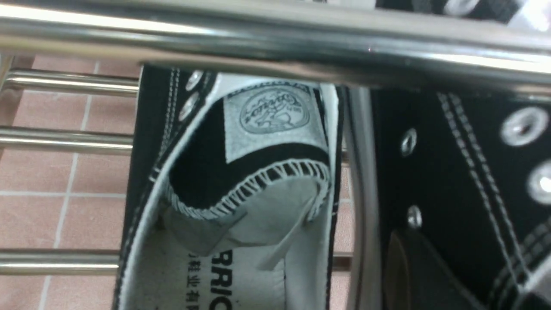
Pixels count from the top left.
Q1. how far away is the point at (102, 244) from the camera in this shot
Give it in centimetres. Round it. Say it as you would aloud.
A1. twenty-five centimetres

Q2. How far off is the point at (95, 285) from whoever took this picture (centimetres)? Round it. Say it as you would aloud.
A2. twenty-three centimetres

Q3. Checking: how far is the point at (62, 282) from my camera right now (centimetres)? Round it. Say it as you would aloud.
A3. twenty-three centimetres

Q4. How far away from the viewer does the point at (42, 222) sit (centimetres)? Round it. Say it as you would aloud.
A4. twenty-five centimetres

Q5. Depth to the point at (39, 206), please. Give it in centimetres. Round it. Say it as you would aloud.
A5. twenty-five centimetres

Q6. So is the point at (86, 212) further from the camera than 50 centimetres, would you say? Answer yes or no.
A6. no

